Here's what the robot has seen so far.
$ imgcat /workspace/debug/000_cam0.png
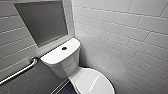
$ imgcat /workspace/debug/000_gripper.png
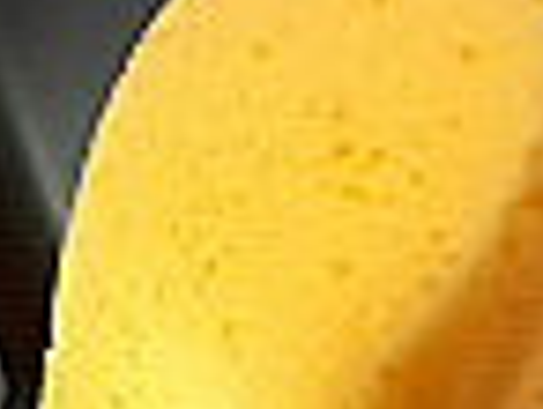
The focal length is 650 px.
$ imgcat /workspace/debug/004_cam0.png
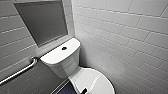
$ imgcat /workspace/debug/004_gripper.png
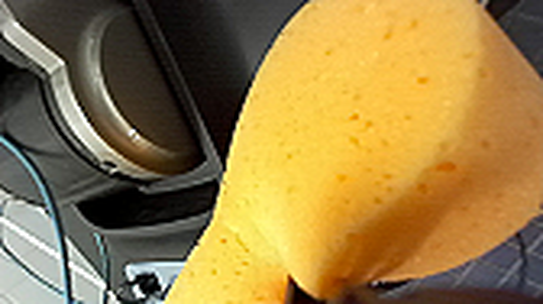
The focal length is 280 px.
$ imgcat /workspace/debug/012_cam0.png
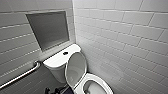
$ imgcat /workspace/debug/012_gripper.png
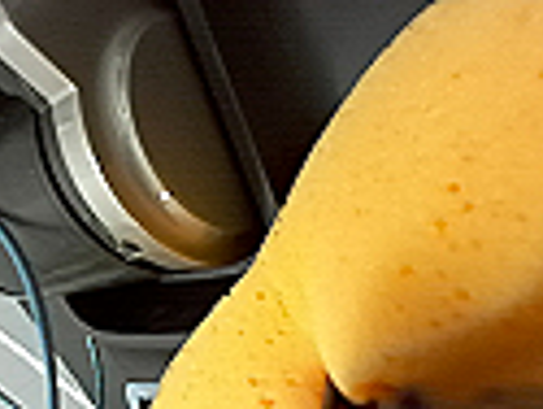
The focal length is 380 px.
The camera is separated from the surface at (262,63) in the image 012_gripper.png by 17cm.
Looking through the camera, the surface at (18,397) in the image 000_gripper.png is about 25cm away.
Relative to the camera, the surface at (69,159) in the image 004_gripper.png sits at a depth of 17cm.
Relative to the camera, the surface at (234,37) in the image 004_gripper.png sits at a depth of 19cm.
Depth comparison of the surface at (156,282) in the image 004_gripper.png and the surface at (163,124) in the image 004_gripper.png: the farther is the surface at (156,282) in the image 004_gripper.png.
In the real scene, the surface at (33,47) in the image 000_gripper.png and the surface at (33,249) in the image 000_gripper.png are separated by 8cm, point to point.
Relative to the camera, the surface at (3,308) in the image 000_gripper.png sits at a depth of 24cm.
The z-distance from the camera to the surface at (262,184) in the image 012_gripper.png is 17cm.
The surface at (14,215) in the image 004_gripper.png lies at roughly 88cm from the camera.
